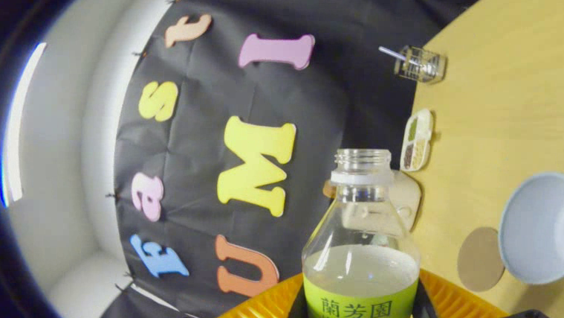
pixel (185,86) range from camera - 977 millimetres
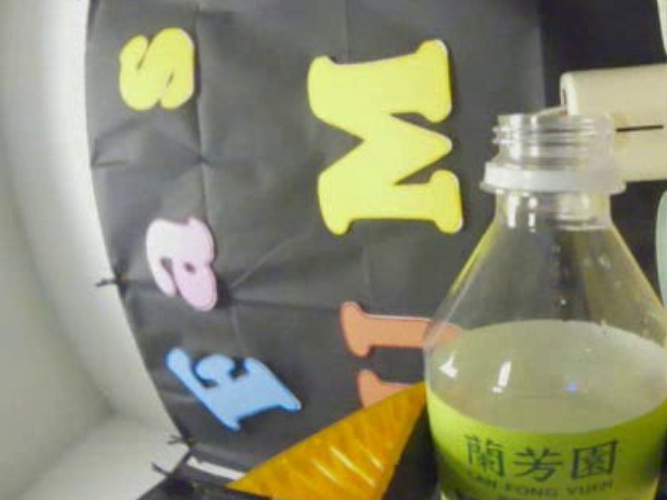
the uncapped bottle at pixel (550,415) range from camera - 92 millimetres
